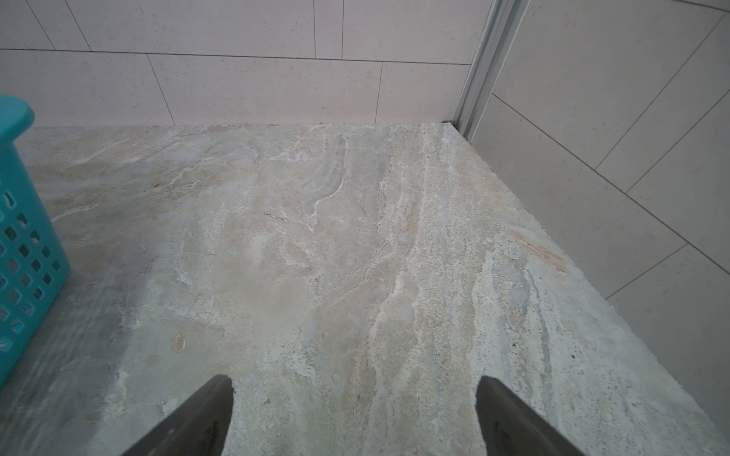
viewer distance to pixel column 249, row 387 (mm): 160
farther target (pixel column 393, row 162, pixel column 223, row 181): pixel column 393, row 162
depth of pixel column 204, row 301 (mm): 196
direct distance pixel column 249, row 387–pixel column 214, row 25 (mm): 385
pixel column 86, row 172 or pixel column 175, row 242 nearer camera: pixel column 175, row 242
viewer distance to pixel column 214, row 25 (mm): 318
